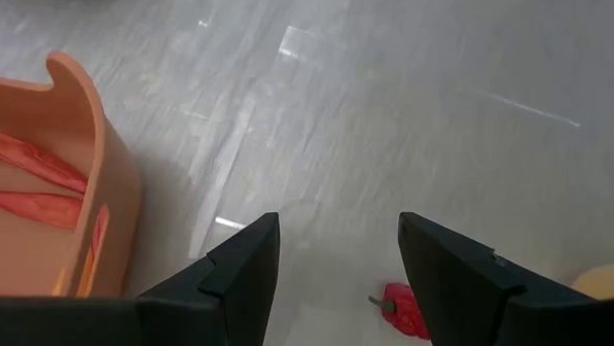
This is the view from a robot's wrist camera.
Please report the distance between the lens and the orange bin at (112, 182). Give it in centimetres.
12 centimetres
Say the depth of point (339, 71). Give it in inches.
8 inches
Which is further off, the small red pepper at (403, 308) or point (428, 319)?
The small red pepper at (403, 308)
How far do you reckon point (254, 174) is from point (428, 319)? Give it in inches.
5 inches
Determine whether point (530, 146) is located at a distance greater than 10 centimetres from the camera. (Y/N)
Y
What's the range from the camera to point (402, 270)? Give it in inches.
7 inches
